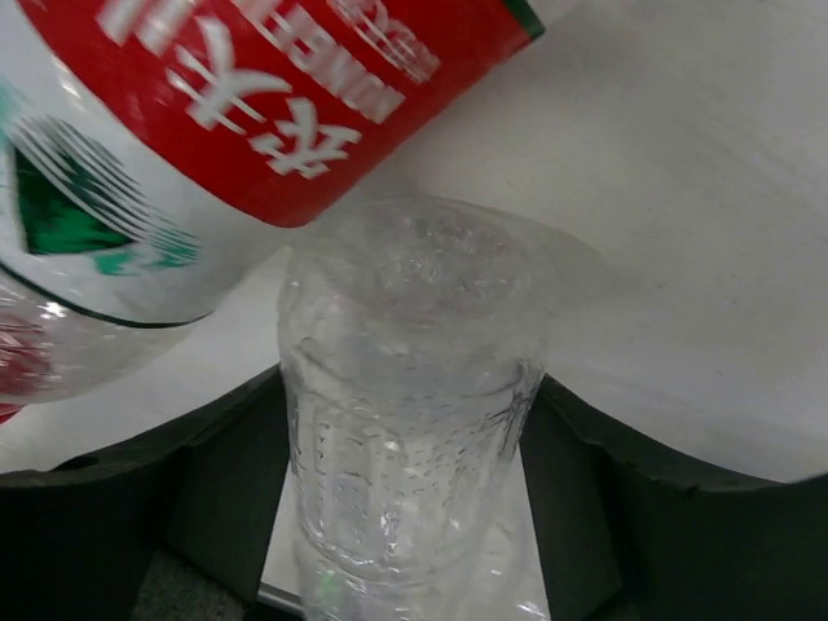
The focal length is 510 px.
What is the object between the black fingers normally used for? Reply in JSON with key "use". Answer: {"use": "holding drinks"}
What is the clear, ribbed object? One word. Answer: Bottle
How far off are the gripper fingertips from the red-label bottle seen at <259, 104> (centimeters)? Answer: 9.5 cm.
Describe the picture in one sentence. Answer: A clear plastic bottle sits between two black gripper fingers over a pale surface, next to a bottle with a red, white and green label.
